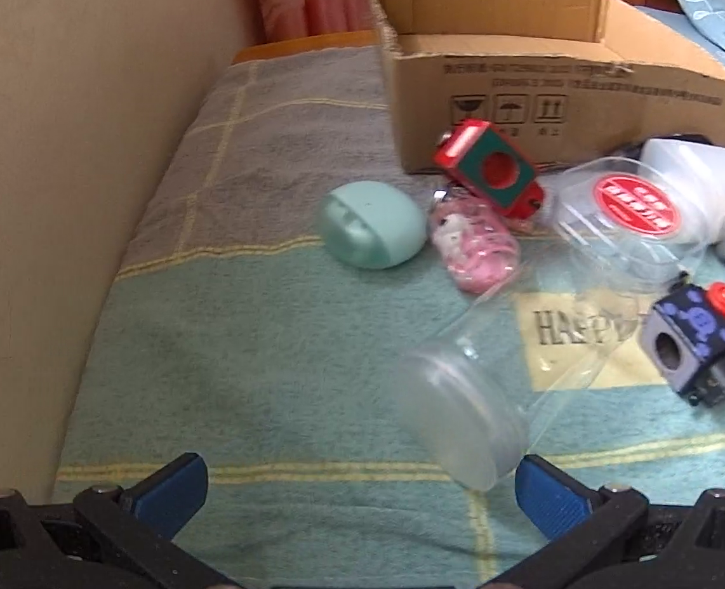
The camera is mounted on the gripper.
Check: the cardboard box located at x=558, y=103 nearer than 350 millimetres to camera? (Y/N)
Y
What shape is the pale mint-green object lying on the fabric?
It is a rounded, egg-like oval.
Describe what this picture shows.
A gripper with blue pads is over a green and grey checked cloth holding a clear plastic container, several small colourful items and an open cardboard box.
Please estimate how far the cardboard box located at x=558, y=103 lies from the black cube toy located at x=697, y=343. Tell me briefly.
Around 153 millimetres, point to point.
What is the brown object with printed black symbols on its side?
An open cardboard box
